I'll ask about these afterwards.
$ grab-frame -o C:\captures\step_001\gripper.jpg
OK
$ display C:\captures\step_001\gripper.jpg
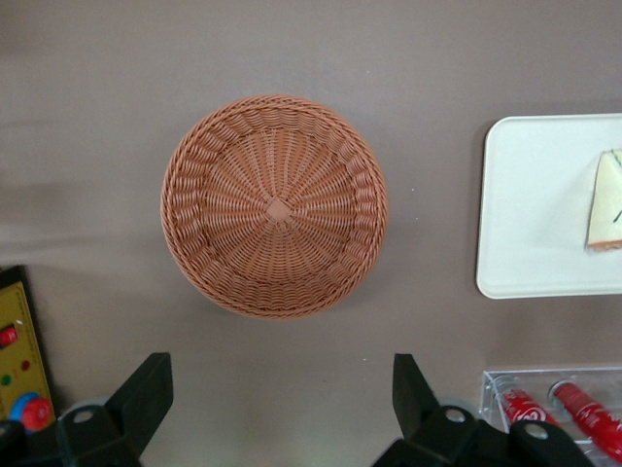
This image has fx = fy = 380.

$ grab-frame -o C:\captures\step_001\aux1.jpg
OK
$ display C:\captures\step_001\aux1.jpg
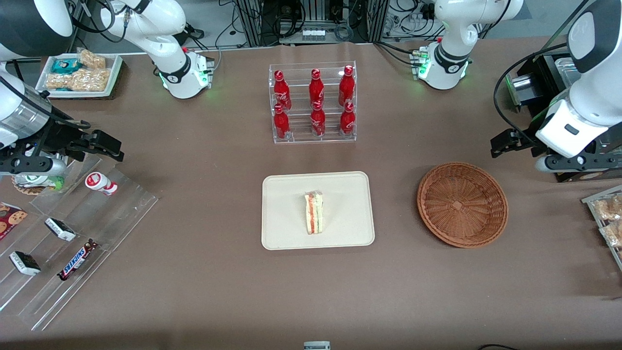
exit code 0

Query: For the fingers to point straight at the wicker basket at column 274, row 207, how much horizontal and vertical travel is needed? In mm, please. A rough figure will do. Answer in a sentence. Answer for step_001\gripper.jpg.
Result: The horizontal and vertical correction to target the wicker basket at column 274, row 207 is 40 millimeters left and 35 millimeters up.
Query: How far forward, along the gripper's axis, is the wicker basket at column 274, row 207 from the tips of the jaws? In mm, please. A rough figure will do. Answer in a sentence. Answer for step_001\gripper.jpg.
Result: Counting only the direction the gripper points, the wicker basket at column 274, row 207 is ahead of the jaw tips by 376 millimeters.
